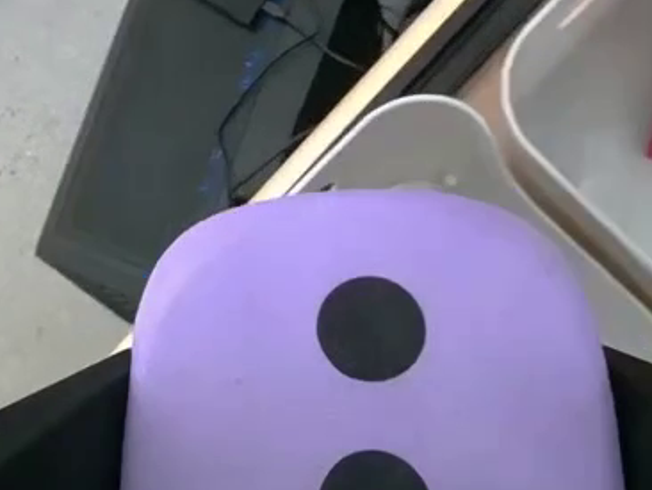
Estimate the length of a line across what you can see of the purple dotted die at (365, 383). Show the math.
True size ~ 7.4 cm
Edge pixels: (130, 383), (608, 383)
Apparent size = 608 - 130 = 478 px
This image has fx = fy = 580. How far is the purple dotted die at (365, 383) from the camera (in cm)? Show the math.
Depth = focal length * true size / apparent size = 580 * 7.4 / 478 = 9.0 cm
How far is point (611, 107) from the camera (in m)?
0.22
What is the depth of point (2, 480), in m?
0.06
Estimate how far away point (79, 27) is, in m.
1.17
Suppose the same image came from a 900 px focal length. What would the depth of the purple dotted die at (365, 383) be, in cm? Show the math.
Depth = focal length * true size / apparent size = 900 * 7.4 / 478 = 13.9 cm
